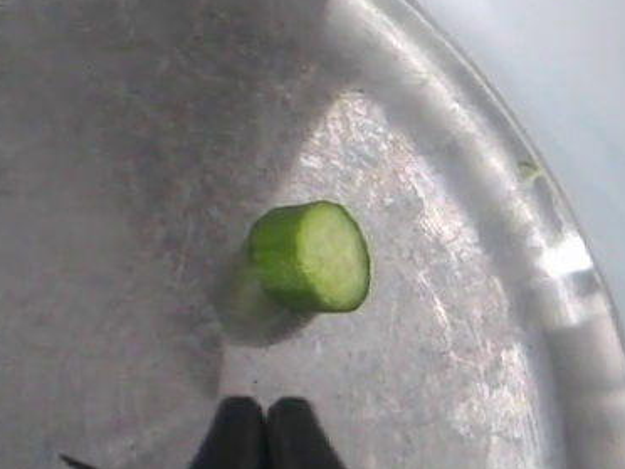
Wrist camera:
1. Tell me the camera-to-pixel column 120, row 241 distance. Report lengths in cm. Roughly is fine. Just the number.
17
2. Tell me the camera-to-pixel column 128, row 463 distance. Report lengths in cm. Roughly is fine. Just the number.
15
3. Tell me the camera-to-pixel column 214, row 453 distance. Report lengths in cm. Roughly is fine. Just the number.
10
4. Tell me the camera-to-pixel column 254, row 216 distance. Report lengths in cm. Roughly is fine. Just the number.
19
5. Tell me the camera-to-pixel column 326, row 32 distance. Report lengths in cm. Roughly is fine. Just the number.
23
